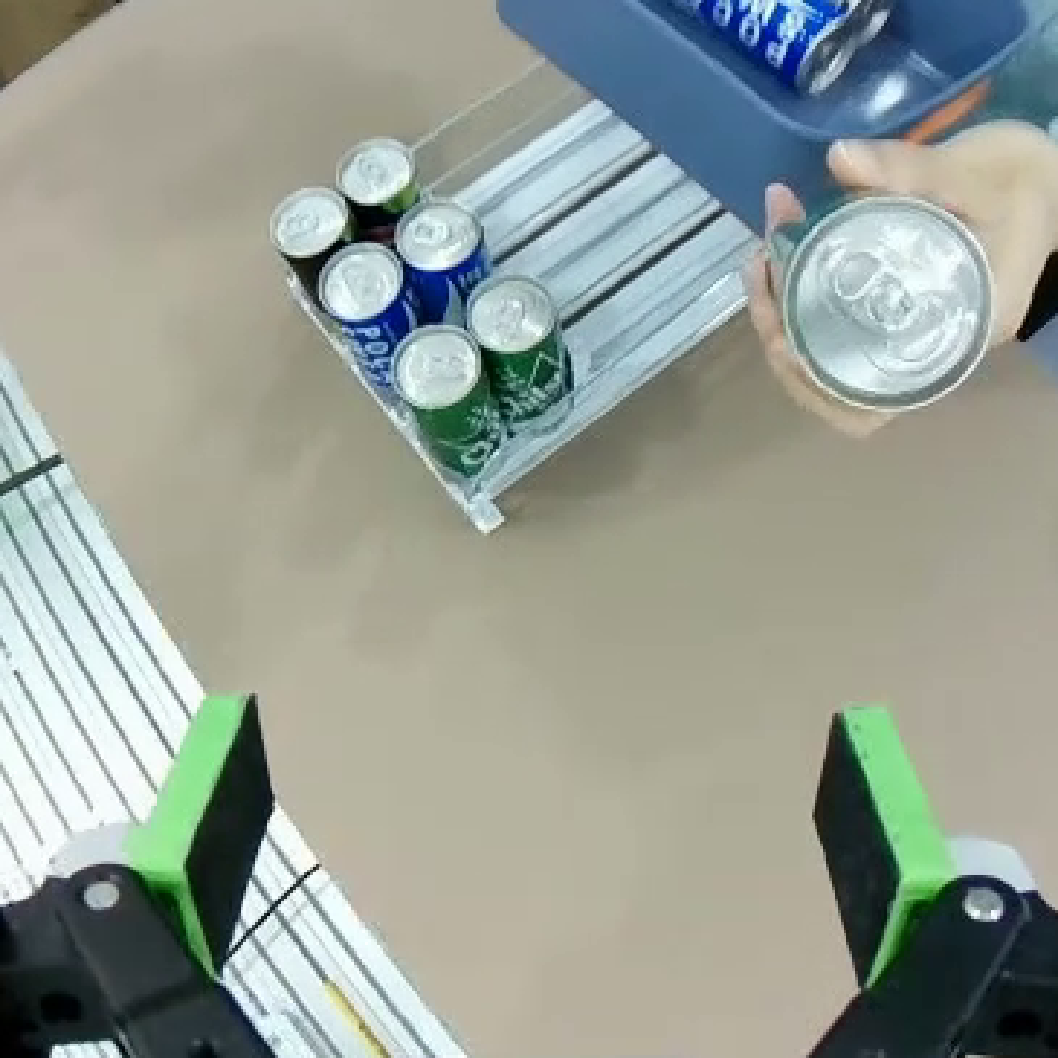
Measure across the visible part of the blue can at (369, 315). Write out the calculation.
True size ≈ 4.6 cm
Opposite edges: (342, 333), (408, 291)
Apparent size = √((408 - 342)² + (333 - 291)²) = 78 px
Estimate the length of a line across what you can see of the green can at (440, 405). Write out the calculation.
True size ≈ 4.7 cm
Opposite edges: (413, 419), (488, 381)
Apparent size = √((488 - 413)² + (419 - 381)²) = 84 px
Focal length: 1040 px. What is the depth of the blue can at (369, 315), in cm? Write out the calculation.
Distance from the camera = focal length · true size / apparent size = 1040 · 4.6 / 78 = 61.3 cm
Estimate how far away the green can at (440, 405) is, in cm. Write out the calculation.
Distance from the camera = focal length · true size / apparent size = 1040 · 4.7 / 84 = 58.2 cm
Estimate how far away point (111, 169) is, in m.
0.854
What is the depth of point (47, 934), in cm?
9.0
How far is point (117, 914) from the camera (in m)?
0.090
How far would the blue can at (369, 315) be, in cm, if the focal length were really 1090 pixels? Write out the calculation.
Distance from the camera = focal length · true size / apparent size = 1090 · 4.6 / 78 = 64.3 cm
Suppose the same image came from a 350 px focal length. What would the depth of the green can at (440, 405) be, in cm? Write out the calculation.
Distance from the camera = focal length · true size / apparent size = 350 · 4.7 / 84 = 19.6 cm
